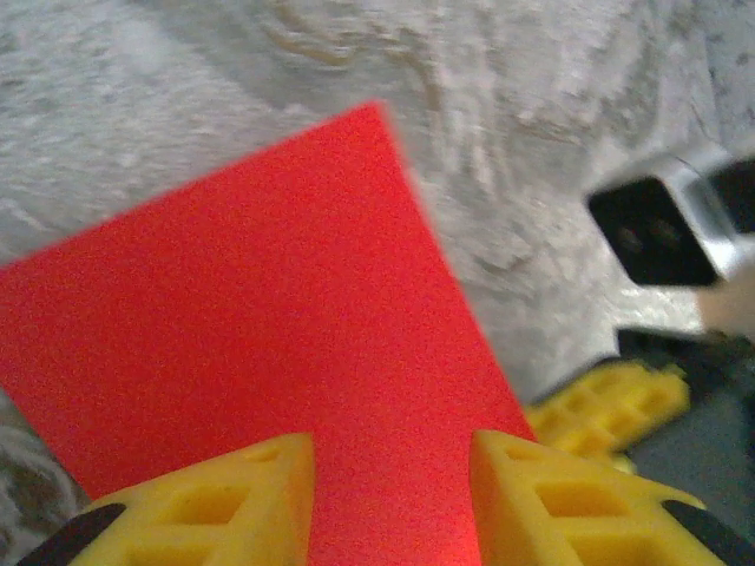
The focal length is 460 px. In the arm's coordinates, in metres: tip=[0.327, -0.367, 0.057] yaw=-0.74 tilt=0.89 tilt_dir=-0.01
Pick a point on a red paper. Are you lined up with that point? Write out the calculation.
Red paper: pixel (276, 297)
Where the gripper would land if lowered vertically: (314, 434)
Offset right in the picture ≈ -0.010 m
Offset up in the picture ≈ 0.033 m
Picture right, in the arm's axes = (cos(yaw), sin(yaw)) = (cos(-0.74), sin(-0.74)) = (0.738, -0.674)
Picture up, in the arm's axes = (-sin(yaw), cos(yaw)) = (0.674, 0.738)
Move = offset right * picture right + offset up * picture up = -0.010 * (0.738, -0.674) + 0.033 * (0.674, 0.738) = (0.015, 0.031) m
Goal = tip + move = (0.327, -0.367) + (0.015, 0.031) = (0.342, -0.336) m
Length of the move = sqrt(0.015^2 + 0.031^2) = 0.034 m
Lined up (within 0.02 m)? 0.034 >= 0.02, so no
